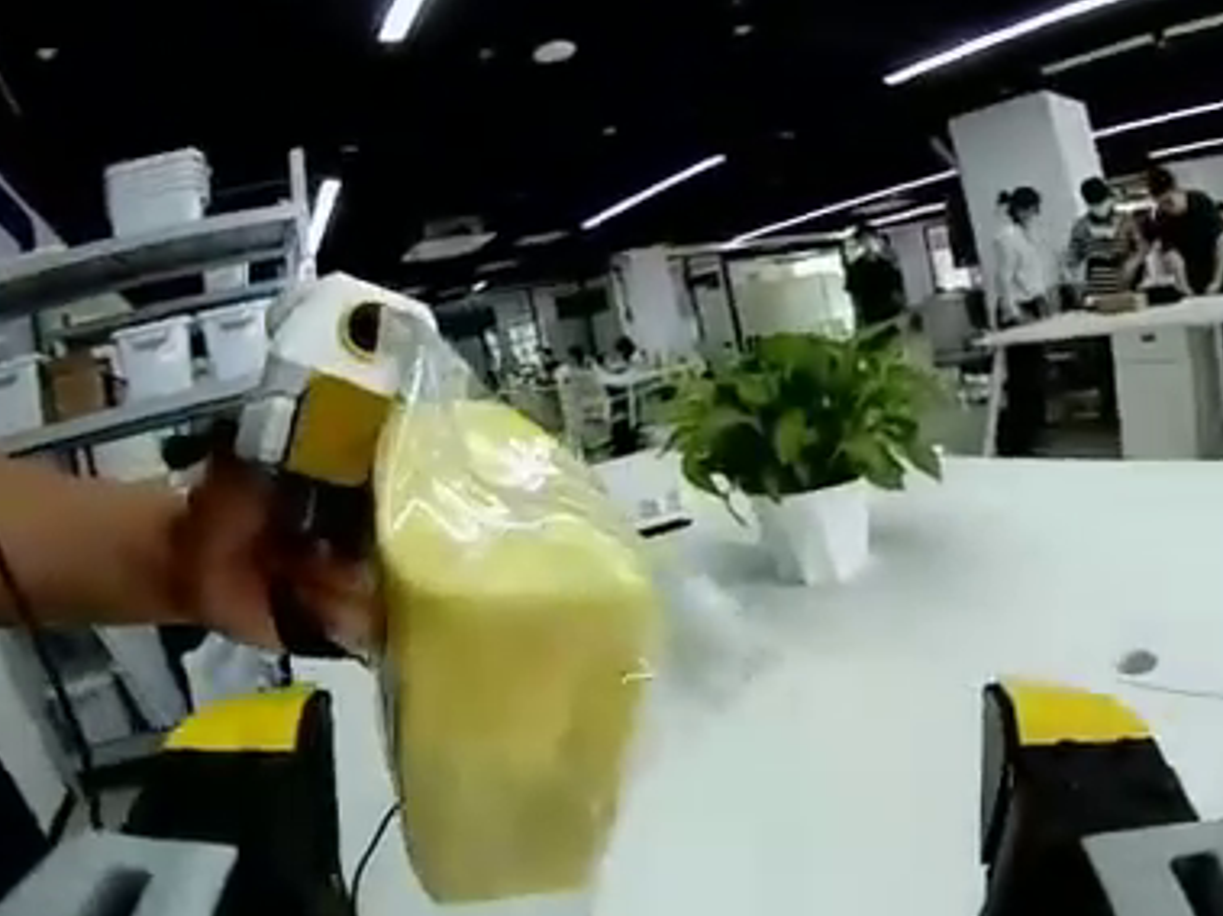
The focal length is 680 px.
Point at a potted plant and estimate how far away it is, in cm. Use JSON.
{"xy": [814, 417], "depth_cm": 77.2}
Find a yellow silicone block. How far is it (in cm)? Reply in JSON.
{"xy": [517, 588], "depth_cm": 8.1}
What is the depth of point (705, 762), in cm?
50.9
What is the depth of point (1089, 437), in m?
3.503
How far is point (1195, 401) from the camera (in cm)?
233.5
